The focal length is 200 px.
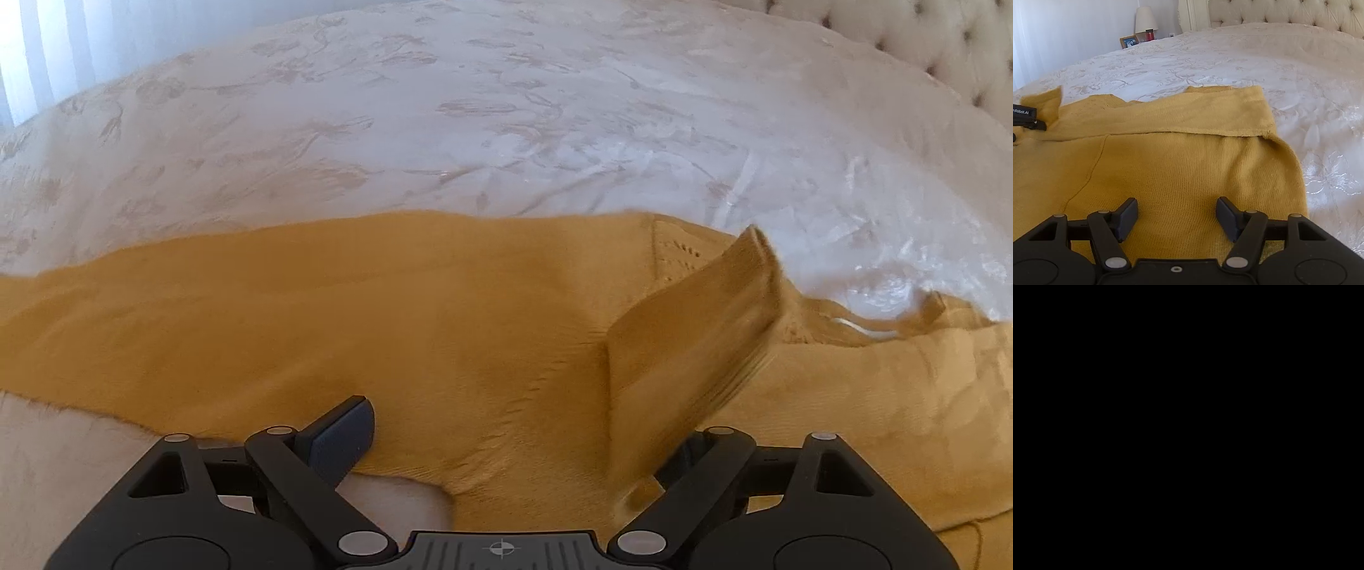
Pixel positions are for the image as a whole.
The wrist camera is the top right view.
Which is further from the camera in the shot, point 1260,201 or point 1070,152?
point 1070,152

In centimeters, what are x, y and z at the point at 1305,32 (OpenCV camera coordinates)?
(54.5, -51.6, 73.7)

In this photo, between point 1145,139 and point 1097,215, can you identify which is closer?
point 1097,215

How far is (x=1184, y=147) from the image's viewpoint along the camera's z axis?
19.8 cm

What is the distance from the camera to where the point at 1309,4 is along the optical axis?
817 millimetres

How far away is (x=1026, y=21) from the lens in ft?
3.108

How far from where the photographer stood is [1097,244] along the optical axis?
0.062 meters

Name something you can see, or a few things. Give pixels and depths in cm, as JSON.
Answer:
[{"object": "lamp", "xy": [1146, 21], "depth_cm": 150.1}, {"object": "mustard-yellow knitted sweater", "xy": [1188, 167], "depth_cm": 17.2}, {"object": "white patterned bedspread", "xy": [1326, 84], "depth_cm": 35.2}]

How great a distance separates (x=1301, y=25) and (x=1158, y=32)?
49.48 inches

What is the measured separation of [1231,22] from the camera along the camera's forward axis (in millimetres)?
1187

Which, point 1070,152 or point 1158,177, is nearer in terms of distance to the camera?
point 1158,177

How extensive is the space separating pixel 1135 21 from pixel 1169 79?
1655 millimetres

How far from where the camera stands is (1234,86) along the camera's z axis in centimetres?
35.9

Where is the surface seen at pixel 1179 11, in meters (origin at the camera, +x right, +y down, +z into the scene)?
(-0.054, -1.031, 1.380)

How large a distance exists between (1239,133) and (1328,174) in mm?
98

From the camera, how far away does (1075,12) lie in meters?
1.227

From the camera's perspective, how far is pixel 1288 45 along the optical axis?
695 mm

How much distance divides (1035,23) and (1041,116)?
1.464 metres
